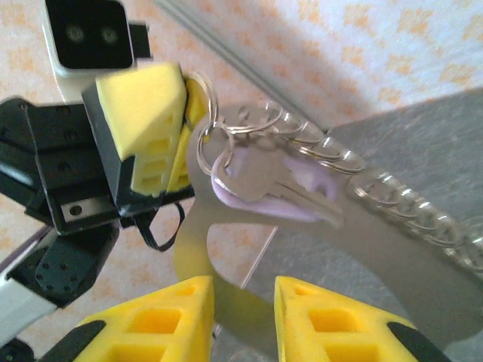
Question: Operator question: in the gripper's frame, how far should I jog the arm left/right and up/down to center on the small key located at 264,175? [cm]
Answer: 0.6 right, then 3.0 up

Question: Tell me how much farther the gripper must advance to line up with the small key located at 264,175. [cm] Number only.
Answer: 2.2

